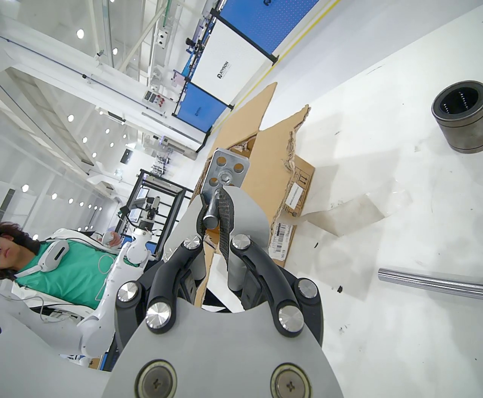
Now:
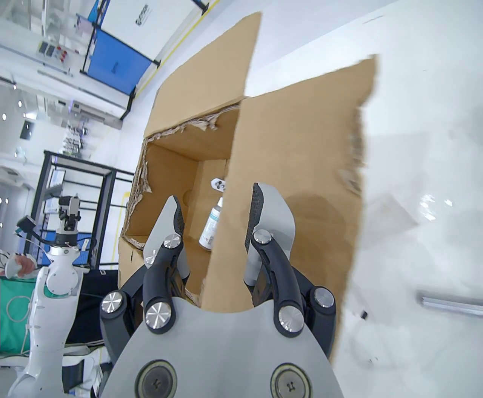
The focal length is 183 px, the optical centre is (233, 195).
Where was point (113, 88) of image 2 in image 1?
[195, 127]
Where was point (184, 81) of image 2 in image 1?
[234, 122]
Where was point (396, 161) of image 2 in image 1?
[374, 171]
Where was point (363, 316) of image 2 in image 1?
[339, 290]
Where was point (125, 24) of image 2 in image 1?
[209, 77]
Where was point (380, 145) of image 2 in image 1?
[364, 160]
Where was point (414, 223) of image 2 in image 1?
[383, 216]
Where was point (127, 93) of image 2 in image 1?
[204, 131]
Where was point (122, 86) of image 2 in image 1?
[201, 125]
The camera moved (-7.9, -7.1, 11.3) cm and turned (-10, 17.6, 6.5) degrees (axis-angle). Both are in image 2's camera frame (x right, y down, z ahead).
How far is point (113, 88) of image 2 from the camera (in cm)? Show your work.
Match in image 1: (195, 127)
Lens distortion: too large to triangulate
Estimated depth ≈ 356.7 cm
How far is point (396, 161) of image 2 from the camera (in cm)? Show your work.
Match in image 1: (374, 171)
Lens distortion: too large to triangulate
Estimated depth ≈ 21.6 cm
